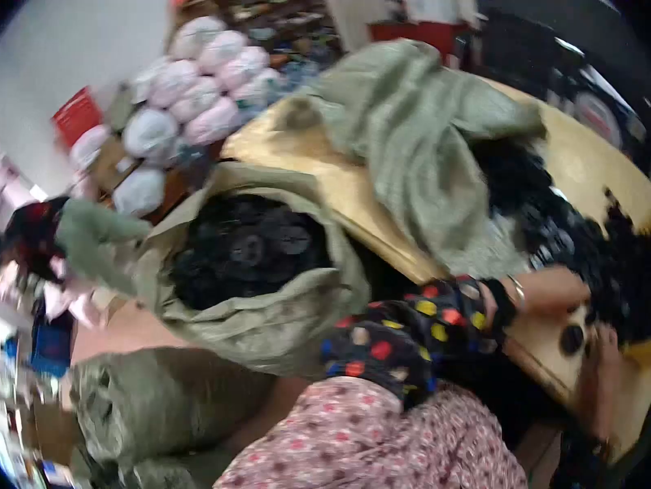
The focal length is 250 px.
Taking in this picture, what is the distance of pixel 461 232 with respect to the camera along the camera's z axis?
0.35 m

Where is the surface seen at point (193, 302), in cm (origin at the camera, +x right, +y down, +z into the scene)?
(-26.4, 11.6, 44.3)

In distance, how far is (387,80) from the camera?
50.3cm

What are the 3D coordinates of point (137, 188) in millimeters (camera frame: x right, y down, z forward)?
(-1192, -370, 1237)

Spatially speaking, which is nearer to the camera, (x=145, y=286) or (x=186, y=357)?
(x=145, y=286)

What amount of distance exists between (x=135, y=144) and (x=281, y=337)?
161.2 cm

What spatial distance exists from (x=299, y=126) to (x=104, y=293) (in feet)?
5.77

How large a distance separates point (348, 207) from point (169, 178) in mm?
1481

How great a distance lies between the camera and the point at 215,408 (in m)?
0.63

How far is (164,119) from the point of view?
1244mm

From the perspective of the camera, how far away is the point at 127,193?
1226 millimetres

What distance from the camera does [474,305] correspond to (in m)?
0.23

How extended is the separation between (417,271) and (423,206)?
0.11 m

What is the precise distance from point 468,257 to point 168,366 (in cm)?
78.7

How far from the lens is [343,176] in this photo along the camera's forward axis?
0.54 meters

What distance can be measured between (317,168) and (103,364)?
787mm

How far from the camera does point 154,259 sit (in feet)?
1.53

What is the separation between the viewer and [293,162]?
23.97 inches

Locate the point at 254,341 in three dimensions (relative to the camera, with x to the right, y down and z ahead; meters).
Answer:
(-0.119, 0.163, 0.387)
